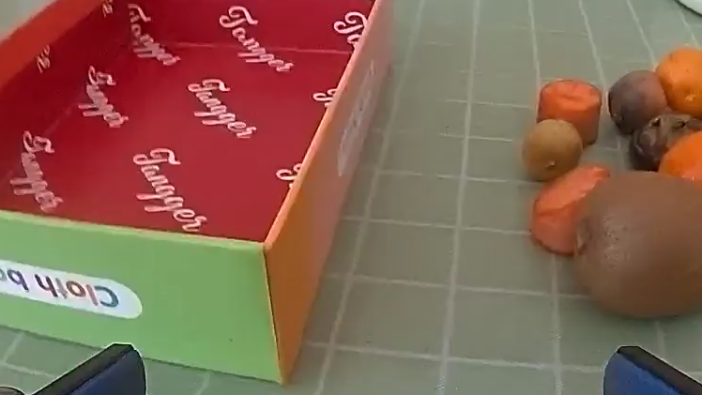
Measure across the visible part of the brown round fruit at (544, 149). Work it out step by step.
Actual span ≈ 2.6 cm
Opposite edges: (523, 157), (580, 138)
Span in pixels = √((580 - 523)² + (157 - 138)²) = 60 px
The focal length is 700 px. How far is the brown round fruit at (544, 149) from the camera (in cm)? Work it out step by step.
Distance = focal length × actual span / span in pixels = 700 × 2.6 / 60 = 30.3 cm
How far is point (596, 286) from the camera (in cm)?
22.7
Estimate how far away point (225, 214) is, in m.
0.285
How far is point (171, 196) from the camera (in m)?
0.293
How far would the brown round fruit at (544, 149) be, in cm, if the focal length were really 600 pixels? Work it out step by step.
Distance = focal length × actual span / span in pixels = 600 × 2.6 / 60 = 26.0 cm
